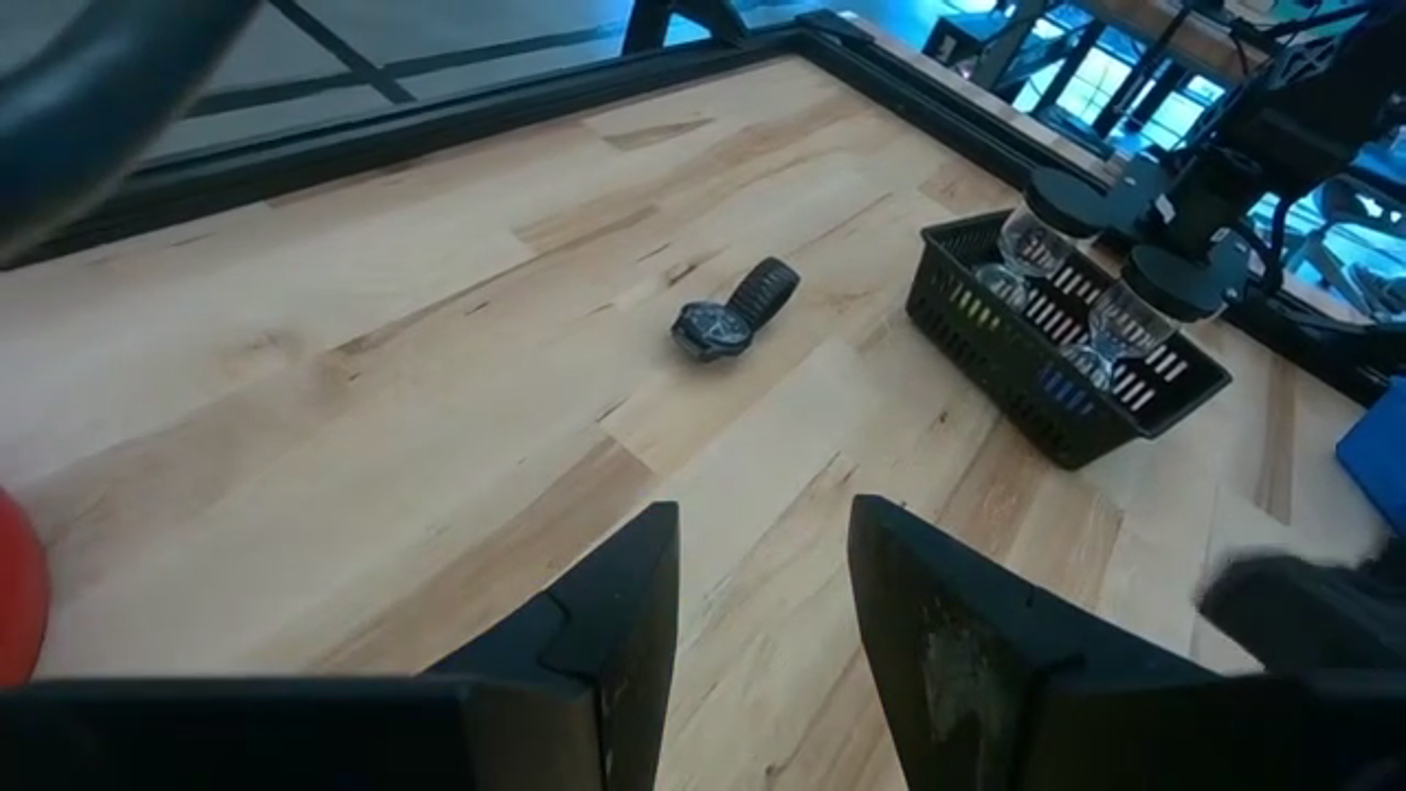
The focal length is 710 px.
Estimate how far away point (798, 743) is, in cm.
23.6
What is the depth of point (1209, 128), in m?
0.512
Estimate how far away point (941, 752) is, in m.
0.076
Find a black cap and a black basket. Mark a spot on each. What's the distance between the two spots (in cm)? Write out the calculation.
Black cap: at (1066, 201), depth ~ 35.1 cm
Black basket: at (1077, 418), depth ~ 35.2 cm
Gap across the image ~ 10.8 cm
Depth gap = 35.2 - 35.1 = 0.1 cm
Straight-line distance = sqrt(gap across the image**2 + depth gap**2) = sqrt(10.8**2 + 0.1**2) = 10.8 cm
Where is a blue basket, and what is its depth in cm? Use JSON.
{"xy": [1369, 449], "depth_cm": 44.6}
